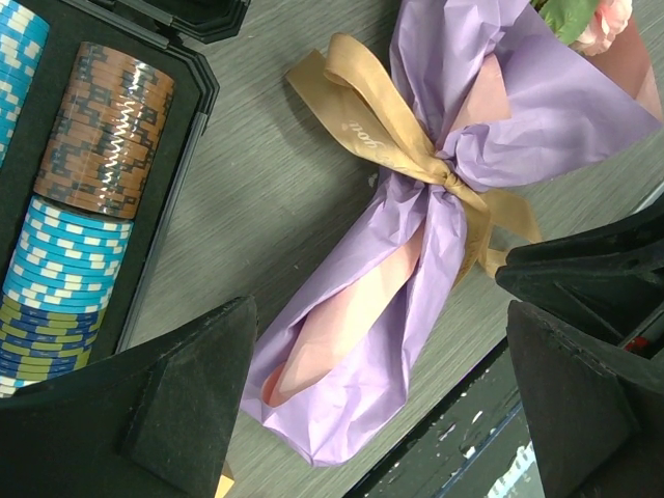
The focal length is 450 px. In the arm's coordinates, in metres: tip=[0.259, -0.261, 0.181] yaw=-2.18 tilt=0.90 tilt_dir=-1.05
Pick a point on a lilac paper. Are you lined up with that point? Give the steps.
Lilac paper: pixel (579, 119)
Where the gripper would land if it went straight down: (261, 258)
Error right in the image ≈ 0.175 m
Error up in the image ≈ 0.088 m
Image right, in the arm's axes = (cos(yaw), sin(yaw)) = (cos(-2.18), sin(-2.18)) = (-0.572, -0.820)
Image up, in the arm's axes = (-sin(yaw), cos(yaw)) = (0.820, -0.572)
Move = error right × image right + error up × image up = 0.175 × (-0.572, -0.820) + 0.088 × (0.820, -0.572) = (-0.028, -0.194) m
Goal = tip + move = (0.259, -0.261) + (-0.028, -0.194) = (0.231, -0.455) m
Length of the move = √((-0.028)² + (-0.194)²) = 0.196 m
Lined up (within 0.02 m)? 0.196 ≥ 0.02, so no
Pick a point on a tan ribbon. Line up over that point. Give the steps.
Tan ribbon: pixel (343, 85)
Where the gripper would land if it went straight down: (261, 258)
Error right in the image ≈ 0.037 m
Error up in the image ≈ 0.103 m
Image right, in the arm's axes = (cos(yaw), sin(yaw)) = (cos(-2.18), sin(-2.18)) = (-0.572, -0.820)
Image up, in the arm's axes = (-sin(yaw), cos(yaw)) = (0.820, -0.572)
Move = error right × image right + error up × image up = 0.037 × (-0.572, -0.820) + 0.103 × (0.820, -0.572) = (0.063, -0.089) m
Goal = tip + move = (0.259, -0.261) + (0.063, -0.089) = (0.322, -0.350) m
Length of the move = √(0.063² + (-0.089)²) = 0.109 m
Lined up already (within 0.02 m)? 0.109 ≥ 0.02, so no
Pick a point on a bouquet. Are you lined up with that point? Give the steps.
Bouquet: pixel (493, 113)
Where the gripper would land if it went straight down: (261, 258)
Error right in the image ≈ 0.111 m
Error up in the image ≈ 0.086 m
Image right, in the arm's axes = (cos(yaw), sin(yaw)) = (cos(-2.18), sin(-2.18)) = (-0.572, -0.820)
Image up, in the arm's axes = (-sin(yaw), cos(yaw)) = (0.820, -0.572)
Move = error right × image right + error up × image up = 0.111 × (-0.572, -0.820) + 0.086 × (0.820, -0.572) = (0.007, -0.140) m
Goal = tip + move = (0.259, -0.261) + (0.007, -0.140) = (0.266, -0.401) m
Length of the move = √(0.007² + (-0.140)²) = 0.140 m
Lined up (within 0.02 m)? 0.140 ≥ 0.02, so no
